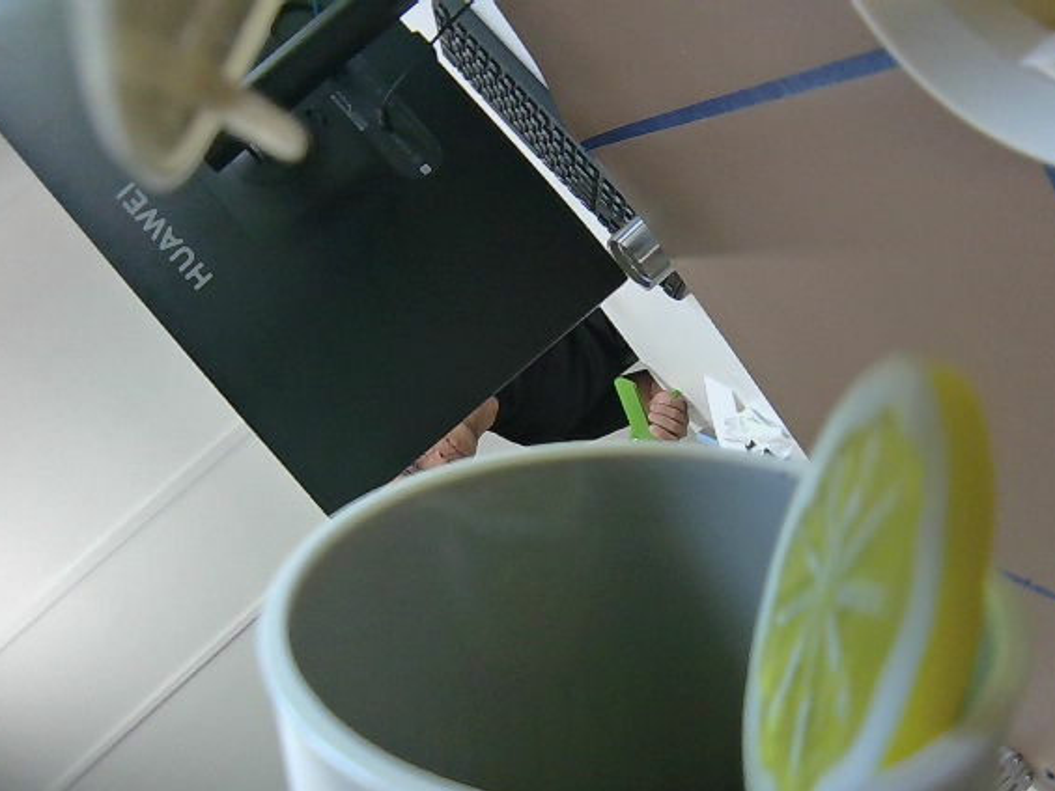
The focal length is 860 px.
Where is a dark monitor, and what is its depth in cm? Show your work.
Pixel: (361, 290)
Opposite edges: (134, 288), (424, 42)
Size in pixels = sqrt((424 - 134)**2 + (288 - 42)**2) = 380 px
True size ~ 31.6 cm
Distance from the camera = focal length * true size / size in pixels = 860 * 31.6 / 380 = 71.5 cm
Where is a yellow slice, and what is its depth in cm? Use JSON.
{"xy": [867, 635], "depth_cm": 11.4}
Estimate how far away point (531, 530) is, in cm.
12.0
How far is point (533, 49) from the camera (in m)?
0.627
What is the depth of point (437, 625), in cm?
11.6
